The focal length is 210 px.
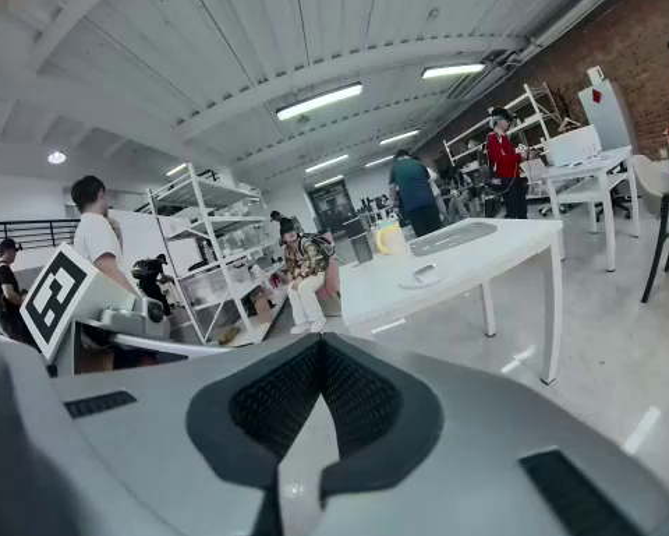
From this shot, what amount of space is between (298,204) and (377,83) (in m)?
3.327

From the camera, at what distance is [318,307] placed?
7.173ft

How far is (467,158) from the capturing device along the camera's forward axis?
428.2 cm

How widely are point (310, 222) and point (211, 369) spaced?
17.613 ft

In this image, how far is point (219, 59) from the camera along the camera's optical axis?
1.263m

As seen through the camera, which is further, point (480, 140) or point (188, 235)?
point (480, 140)

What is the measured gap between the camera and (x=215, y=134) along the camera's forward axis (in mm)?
2585

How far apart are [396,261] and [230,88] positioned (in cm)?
267.4

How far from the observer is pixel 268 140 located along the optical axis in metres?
3.514

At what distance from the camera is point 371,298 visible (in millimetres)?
647

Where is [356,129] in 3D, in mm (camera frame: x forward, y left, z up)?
(4205, -538, 3192)

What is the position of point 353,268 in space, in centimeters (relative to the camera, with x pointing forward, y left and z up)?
(103.9, -9.2, -0.5)

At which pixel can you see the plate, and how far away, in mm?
(423, 275), 608 mm

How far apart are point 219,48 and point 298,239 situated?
217.7 cm

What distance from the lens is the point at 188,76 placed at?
129.7cm

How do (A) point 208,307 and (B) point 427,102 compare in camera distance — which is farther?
(B) point 427,102

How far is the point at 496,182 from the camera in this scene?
1571 millimetres

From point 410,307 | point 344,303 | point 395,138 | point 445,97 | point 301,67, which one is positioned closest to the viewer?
point 410,307
